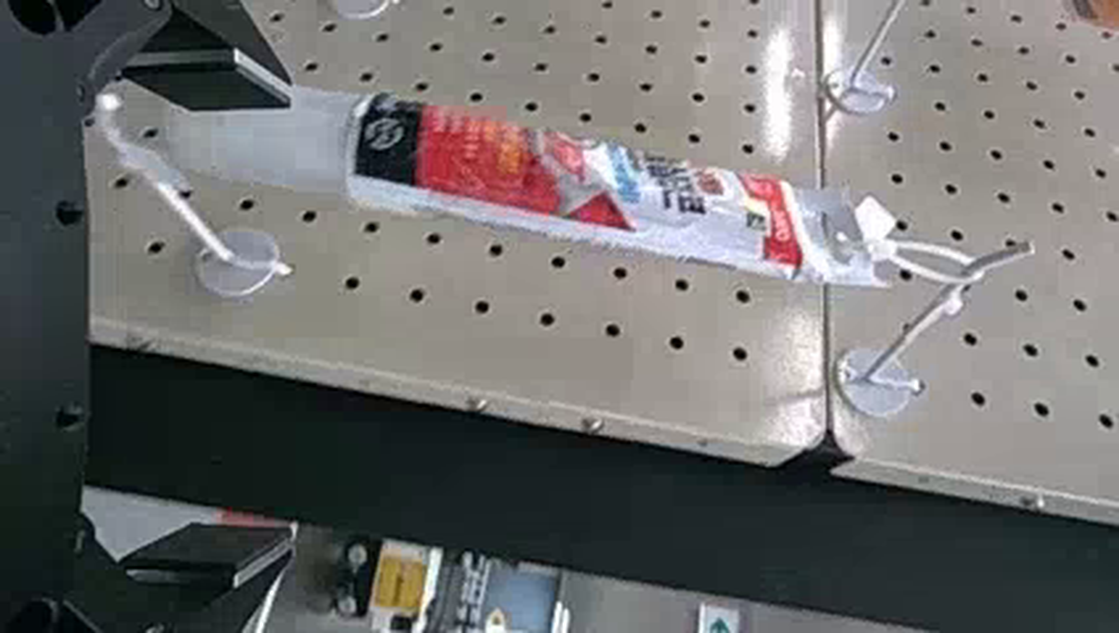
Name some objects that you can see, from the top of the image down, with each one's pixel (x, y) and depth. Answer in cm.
1. white metal hook: [856, 90]; 32.1 cm
2. red white caulk tube: [378, 151]; 15.9 cm
3. white metal hook: [233, 262]; 24.2 cm
4. white metal hook: [874, 383]; 25.0 cm

